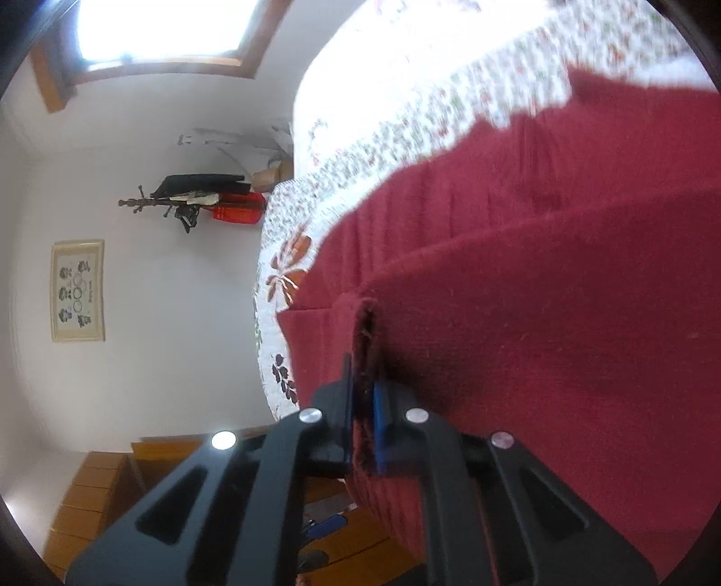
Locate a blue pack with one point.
I can't tell, because I don't see any blue pack.
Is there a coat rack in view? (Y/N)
Y
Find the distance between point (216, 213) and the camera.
Approximately 210.6 cm.
